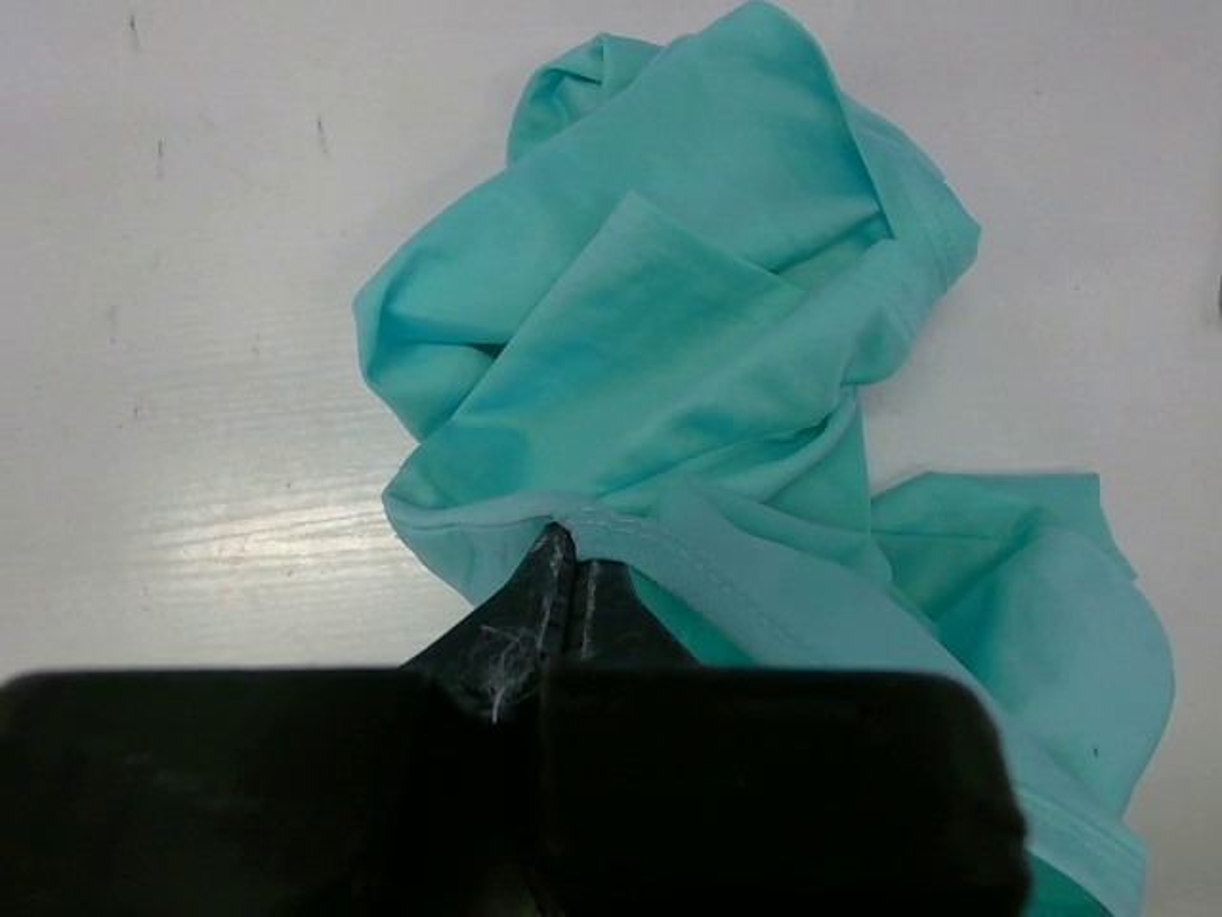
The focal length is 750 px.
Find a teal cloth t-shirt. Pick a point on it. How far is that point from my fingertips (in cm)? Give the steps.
Where the fingertips would meet: at (580, 549), depth ≈ 14.9 cm
Teal cloth t-shirt: at (625, 344), depth ≈ 25.5 cm
Forward = object depth − fingertip depth = 25.5 − 14.9 = 10.6 cm
Right of the fingertips ≈ 1.1 cm
Down from the fingertips ≈ -5.8 cm
Straight-line distance = √(forward² + right² + down²) = √(10.6² + 1.1² + (-5.8)²) = 12.1 cm
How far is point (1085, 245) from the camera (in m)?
0.341
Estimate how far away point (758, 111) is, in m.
0.256
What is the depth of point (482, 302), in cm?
25.7
